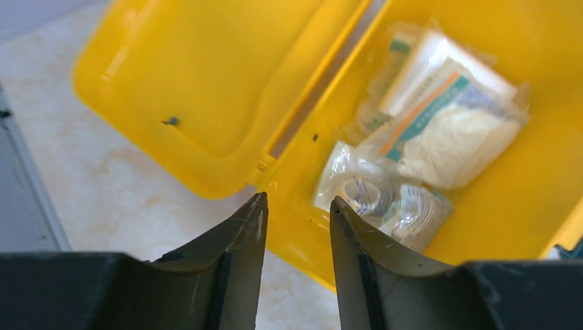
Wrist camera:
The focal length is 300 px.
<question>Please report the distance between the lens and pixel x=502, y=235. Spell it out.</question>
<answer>eight inches</answer>
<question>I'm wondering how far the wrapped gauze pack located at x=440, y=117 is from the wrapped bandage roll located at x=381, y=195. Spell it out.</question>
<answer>three inches</answer>
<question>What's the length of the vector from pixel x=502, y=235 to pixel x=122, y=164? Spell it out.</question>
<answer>thirteen inches</answer>
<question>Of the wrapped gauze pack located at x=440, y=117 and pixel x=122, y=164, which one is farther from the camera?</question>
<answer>pixel x=122, y=164</answer>
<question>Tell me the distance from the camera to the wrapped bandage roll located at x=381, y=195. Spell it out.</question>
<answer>ten inches</answer>
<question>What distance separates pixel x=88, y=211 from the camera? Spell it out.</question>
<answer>twelve inches</answer>
